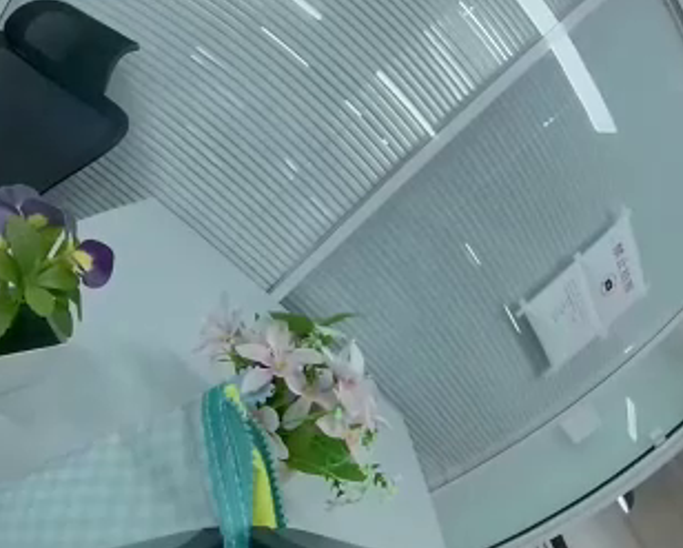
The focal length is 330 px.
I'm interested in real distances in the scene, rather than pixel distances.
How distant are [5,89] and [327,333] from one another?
2.640 ft

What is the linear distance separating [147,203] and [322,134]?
43.3cm

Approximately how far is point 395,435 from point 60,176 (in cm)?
101.0

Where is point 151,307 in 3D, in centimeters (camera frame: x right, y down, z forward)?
(-26.1, 3.7, 41.9)

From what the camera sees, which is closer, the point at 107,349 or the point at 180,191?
the point at 107,349

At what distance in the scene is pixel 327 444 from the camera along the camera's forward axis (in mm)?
250

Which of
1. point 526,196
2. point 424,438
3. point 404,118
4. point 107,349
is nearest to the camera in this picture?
point 107,349

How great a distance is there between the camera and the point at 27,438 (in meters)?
0.153

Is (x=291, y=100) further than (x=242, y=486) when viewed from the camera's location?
Yes

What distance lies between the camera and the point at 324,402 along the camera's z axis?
258mm

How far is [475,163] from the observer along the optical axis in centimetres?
89.5

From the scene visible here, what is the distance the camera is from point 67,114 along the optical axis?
52.3 cm

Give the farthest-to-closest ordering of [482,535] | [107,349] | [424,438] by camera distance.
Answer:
[482,535] → [424,438] → [107,349]

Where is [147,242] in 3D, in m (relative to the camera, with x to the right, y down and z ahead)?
(-0.344, -0.073, 0.553)

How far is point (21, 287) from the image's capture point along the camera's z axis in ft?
0.460

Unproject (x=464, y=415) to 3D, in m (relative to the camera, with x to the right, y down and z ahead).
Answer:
(0.451, 0.466, 1.128)

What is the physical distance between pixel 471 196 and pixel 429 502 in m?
0.779

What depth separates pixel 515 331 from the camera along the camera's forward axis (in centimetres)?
106.0

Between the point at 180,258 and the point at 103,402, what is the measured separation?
1.361ft

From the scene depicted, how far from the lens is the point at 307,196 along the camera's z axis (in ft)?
2.767

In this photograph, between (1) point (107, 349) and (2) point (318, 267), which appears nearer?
(1) point (107, 349)

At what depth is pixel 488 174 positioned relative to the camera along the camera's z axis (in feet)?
2.981

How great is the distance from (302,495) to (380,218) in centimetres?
68.5
